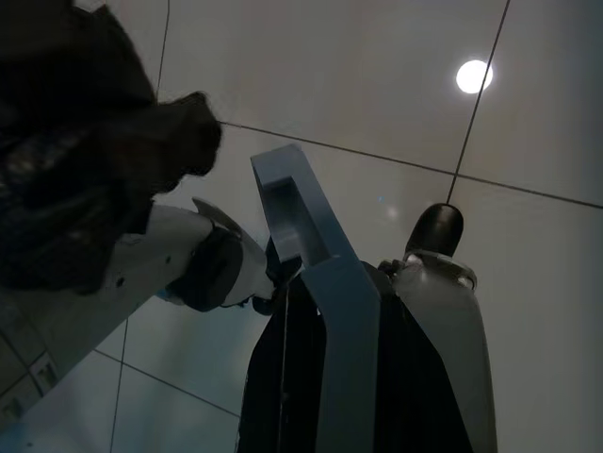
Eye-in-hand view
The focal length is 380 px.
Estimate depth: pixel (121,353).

89.9 centimetres from the camera.

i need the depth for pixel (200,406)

Approximately 83.3 centimetres.

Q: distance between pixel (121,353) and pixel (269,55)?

Around 74.8 centimetres.

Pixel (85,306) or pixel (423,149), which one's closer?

It's pixel (85,306).

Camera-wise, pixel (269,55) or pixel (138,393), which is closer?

Pretty sure it's pixel (269,55).

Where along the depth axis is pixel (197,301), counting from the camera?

Looks like 34.7 centimetres.

